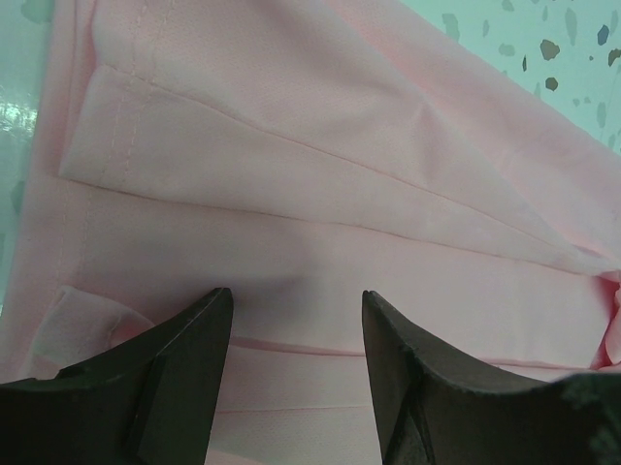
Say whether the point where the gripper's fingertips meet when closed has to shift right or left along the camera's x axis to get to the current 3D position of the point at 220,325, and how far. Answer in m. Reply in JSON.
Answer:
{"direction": "left", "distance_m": 0.025}

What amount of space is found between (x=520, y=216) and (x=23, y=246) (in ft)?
0.806

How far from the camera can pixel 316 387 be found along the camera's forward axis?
179mm

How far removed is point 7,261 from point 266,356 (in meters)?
0.099

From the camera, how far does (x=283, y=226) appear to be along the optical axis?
0.524 ft

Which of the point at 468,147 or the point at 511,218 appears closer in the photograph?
the point at 468,147

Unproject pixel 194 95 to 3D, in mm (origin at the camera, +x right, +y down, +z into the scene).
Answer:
(-44, -50, 134)

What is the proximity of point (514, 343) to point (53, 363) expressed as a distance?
25.8cm

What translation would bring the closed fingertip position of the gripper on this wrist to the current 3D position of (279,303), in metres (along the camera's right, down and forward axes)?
(-0.008, 0.005, 0.015)

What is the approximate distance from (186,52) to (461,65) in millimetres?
142

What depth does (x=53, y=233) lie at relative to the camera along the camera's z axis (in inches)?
4.71

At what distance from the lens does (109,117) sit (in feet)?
0.393

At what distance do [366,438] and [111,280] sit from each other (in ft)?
0.496

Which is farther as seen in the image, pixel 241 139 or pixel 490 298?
pixel 490 298

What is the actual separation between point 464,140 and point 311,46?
0.101 metres

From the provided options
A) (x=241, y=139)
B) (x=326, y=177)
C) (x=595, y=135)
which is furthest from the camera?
(x=595, y=135)

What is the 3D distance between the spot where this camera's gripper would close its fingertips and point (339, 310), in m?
0.038

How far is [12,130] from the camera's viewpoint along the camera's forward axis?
11.1 centimetres

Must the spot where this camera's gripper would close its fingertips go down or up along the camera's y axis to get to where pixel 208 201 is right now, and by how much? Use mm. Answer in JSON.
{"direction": "up", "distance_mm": 37}

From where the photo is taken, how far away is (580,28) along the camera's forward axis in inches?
9.77

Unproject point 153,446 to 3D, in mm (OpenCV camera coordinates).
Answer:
(-33, 43, 76)

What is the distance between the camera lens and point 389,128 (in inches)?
7.08

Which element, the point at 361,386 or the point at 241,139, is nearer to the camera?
the point at 241,139

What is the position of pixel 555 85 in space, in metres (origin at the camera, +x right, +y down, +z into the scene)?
(0.155, -0.098, 0.243)

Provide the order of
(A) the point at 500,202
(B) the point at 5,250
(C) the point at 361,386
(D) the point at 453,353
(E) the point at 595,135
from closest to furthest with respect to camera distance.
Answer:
(D) the point at 453,353
(B) the point at 5,250
(C) the point at 361,386
(A) the point at 500,202
(E) the point at 595,135

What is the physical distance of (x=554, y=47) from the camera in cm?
23.7

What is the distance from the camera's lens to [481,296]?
23.0cm
